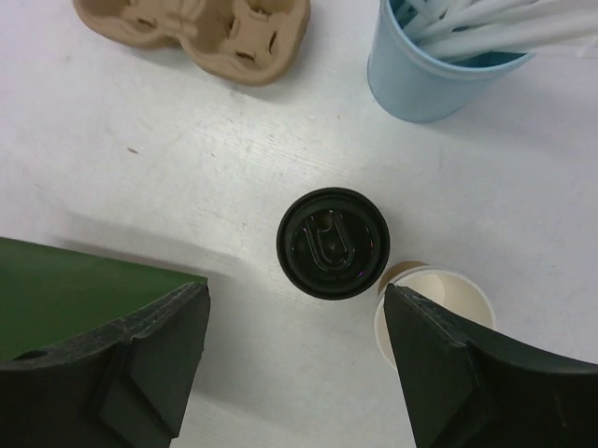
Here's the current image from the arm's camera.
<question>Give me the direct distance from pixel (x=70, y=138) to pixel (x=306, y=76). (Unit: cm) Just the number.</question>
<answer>26.9</answer>
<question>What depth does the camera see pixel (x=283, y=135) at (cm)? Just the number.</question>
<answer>37.7</answer>
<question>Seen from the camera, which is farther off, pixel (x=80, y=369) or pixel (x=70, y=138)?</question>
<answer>pixel (x=70, y=138)</answer>
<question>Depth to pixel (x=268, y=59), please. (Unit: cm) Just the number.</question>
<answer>34.6</answer>
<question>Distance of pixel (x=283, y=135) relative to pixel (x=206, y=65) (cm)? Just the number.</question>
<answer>9.9</answer>
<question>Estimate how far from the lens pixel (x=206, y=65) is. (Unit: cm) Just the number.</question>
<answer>32.1</answer>
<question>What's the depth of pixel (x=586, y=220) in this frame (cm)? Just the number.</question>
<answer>35.0</answer>
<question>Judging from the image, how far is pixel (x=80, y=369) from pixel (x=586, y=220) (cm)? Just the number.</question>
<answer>42.8</answer>
